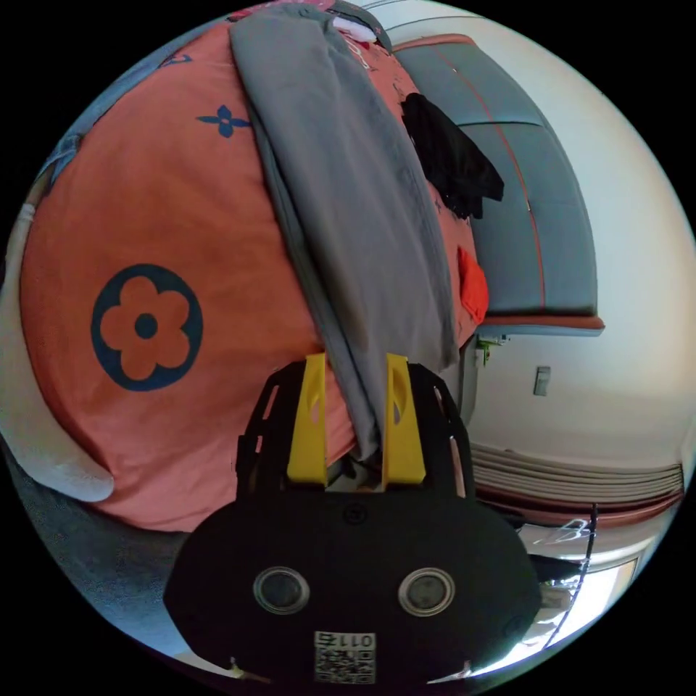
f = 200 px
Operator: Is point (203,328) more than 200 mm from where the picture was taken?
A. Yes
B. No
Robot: B.
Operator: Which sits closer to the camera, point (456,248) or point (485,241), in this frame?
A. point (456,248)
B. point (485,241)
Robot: A.
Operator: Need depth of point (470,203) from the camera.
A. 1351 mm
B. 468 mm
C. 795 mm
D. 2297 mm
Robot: B.
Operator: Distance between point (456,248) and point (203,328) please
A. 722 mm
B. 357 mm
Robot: A.
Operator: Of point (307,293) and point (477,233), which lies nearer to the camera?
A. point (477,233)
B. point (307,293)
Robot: B.
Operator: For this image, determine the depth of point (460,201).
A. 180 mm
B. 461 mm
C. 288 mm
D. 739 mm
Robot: B.
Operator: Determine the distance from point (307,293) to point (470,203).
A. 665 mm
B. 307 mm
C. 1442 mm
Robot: A.
